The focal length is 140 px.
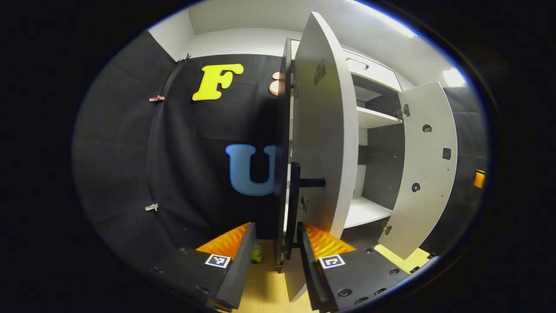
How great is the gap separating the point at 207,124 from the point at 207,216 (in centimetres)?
19.6

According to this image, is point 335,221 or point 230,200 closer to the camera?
point 335,221

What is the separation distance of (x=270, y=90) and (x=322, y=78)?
0.492 ft

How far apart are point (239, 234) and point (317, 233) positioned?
0.223 ft

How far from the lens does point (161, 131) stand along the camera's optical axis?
0.192 metres

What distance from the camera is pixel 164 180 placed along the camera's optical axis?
0.201 metres

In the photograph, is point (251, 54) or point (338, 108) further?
point (251, 54)

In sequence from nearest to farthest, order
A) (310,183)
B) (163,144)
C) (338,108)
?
(338,108) < (310,183) < (163,144)

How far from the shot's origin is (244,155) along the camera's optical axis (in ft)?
0.757

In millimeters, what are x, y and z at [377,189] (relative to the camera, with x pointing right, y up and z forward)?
(169, -59, 184)

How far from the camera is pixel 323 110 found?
0.111 m

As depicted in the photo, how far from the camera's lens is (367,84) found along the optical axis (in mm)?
136

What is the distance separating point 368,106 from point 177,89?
1.227ft

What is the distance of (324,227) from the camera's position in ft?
0.358

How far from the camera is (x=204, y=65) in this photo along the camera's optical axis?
20.1cm

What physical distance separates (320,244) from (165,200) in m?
0.287

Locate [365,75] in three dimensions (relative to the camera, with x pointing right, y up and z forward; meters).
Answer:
(0.107, 0.115, 0.115)

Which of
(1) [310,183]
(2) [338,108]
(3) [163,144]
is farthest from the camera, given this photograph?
(3) [163,144]

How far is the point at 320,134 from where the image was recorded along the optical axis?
120 millimetres

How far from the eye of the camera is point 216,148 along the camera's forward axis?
0.726 feet

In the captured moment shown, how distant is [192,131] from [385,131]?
0.326m

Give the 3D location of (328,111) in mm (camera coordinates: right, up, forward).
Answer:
(42, 44, 104)

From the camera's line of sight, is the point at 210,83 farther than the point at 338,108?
Yes
